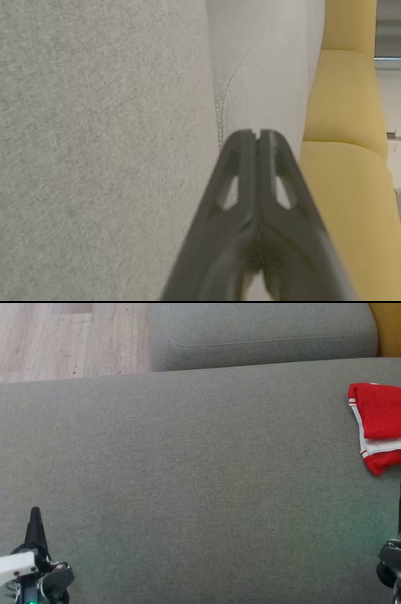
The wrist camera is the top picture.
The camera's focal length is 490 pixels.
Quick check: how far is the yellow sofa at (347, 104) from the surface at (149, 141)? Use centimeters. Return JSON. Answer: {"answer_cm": 190.4}
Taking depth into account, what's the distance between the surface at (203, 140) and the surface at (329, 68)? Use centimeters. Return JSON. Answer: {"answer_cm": 225.4}
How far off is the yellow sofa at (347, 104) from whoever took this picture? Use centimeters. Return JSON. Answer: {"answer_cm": 204.5}
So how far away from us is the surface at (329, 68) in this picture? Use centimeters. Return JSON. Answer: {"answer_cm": 248.1}
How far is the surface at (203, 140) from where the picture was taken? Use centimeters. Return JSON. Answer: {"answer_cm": 37.3}
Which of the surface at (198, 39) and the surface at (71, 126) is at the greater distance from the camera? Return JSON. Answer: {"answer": "surface at (198, 39)"}
